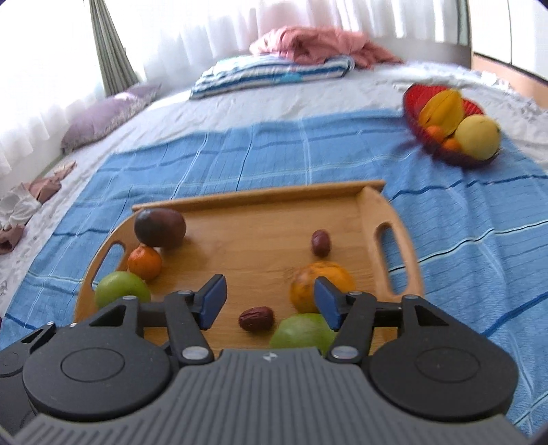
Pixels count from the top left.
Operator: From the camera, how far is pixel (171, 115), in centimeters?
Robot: About 90.1 centimeters.
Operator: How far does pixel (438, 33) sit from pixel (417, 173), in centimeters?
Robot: About 153.3 centimeters.
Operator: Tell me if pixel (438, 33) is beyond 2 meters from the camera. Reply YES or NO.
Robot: NO.
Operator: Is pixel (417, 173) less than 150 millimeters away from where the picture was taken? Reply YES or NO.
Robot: NO.
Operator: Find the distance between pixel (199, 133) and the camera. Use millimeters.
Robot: About 555 millimeters.
